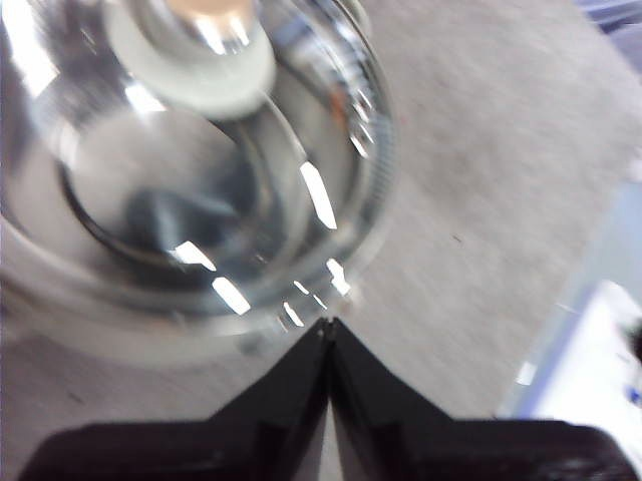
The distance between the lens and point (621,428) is 44.6 cm.
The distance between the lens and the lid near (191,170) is 32.7 cm.
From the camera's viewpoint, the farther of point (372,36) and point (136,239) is point (372,36).
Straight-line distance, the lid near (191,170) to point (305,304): 15.0 cm.
